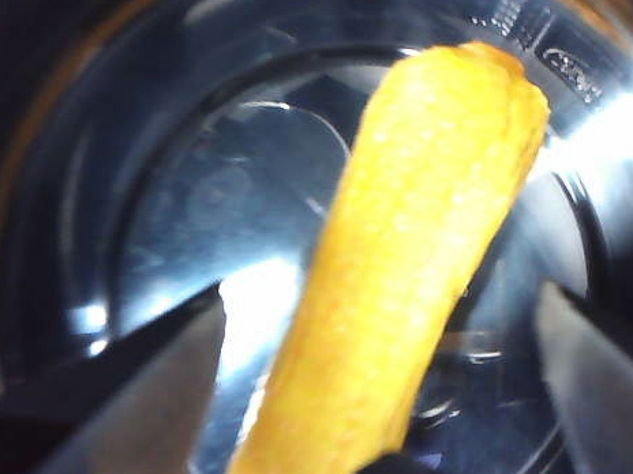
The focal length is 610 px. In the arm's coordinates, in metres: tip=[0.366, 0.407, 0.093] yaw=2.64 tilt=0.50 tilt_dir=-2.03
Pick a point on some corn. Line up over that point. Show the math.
Corn: pixel (396, 286)
Where the gripper would land: (385, 295)
Offset right in the image ≈ 0.002 m
Offset up in the image ≈ 0.002 m
Image right, in the arm's axes = (cos(yaw), sin(yaw)) = (cos(2.64), sin(2.64)) = (-0.877, 0.481)
Image up, in the arm's axes = (-sin(yaw), cos(yaw)) = (-0.481, -0.877)
Move = offset right * image right + offset up * image up = 0.002 * (-0.877, 0.481) + 0.002 * (-0.481, -0.877) = (-0.003, -0.001) m
Target = tip + move = (0.366, 0.407) + (-0.003, -0.001) = (0.363, 0.406) m
Distance to move = sqrt((-0.003)^2 + (-0.001)^2) = 0.003 m
Already lined up (within 0.02 m)? 0.003 < 0.02, so yes
